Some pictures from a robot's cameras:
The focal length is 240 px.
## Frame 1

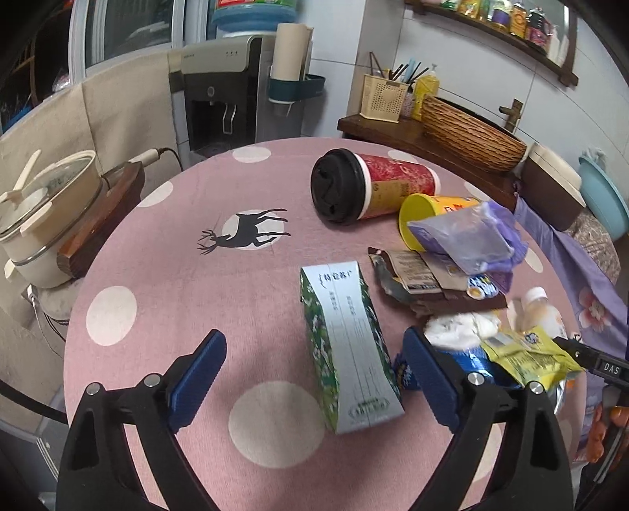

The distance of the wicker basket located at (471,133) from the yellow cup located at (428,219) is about 536 millimeters.
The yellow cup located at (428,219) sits 178 millimeters from the camera.
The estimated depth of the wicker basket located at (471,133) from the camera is 473 millimeters.
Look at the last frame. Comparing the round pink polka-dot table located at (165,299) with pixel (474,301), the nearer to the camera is pixel (474,301).
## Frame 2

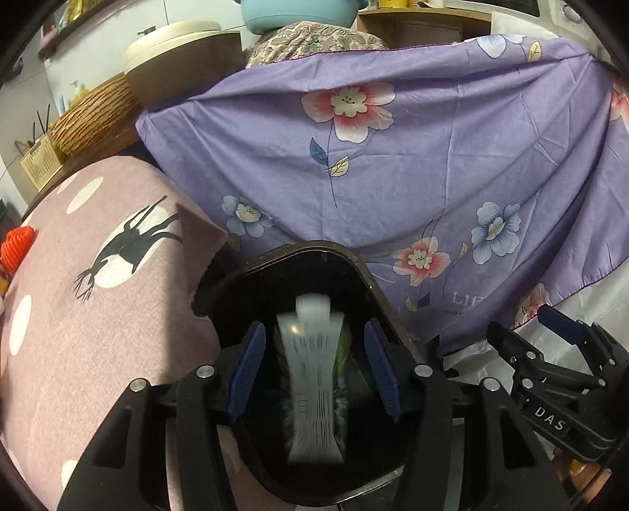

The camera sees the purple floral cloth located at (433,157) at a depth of 334 millimeters.
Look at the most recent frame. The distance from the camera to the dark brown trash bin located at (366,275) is 281 millimeters.
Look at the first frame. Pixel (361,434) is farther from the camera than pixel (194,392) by 73 millimeters.
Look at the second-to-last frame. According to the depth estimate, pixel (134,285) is 198 millimeters from the camera.
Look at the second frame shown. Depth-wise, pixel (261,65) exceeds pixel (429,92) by 80 millimeters.
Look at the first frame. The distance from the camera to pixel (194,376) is 77 millimeters.
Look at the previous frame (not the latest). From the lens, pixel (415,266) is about 210 millimeters away.
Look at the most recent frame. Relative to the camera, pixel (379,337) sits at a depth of 100 millimeters.
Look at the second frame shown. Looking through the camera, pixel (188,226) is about 164 millimeters away.
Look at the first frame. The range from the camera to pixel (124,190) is 280 millimeters.
